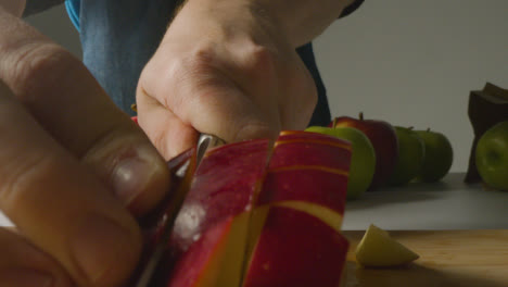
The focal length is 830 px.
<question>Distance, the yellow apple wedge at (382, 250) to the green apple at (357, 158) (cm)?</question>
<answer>Approximately 28.8cm</answer>
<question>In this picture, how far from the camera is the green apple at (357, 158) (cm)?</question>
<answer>Approximately 69.6cm</answer>
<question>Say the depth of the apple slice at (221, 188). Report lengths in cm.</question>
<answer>Approximately 32.4cm</answer>
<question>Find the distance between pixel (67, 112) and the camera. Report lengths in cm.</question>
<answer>Approximately 33.2cm</answer>
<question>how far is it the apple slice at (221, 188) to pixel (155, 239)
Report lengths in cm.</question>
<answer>Approximately 3.2cm</answer>
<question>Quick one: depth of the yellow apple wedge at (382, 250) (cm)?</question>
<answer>Approximately 41.2cm</answer>
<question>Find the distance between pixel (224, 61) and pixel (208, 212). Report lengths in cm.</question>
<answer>Approximately 13.0cm</answer>
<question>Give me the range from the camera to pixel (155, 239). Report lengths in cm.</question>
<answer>Approximately 31.9cm</answer>
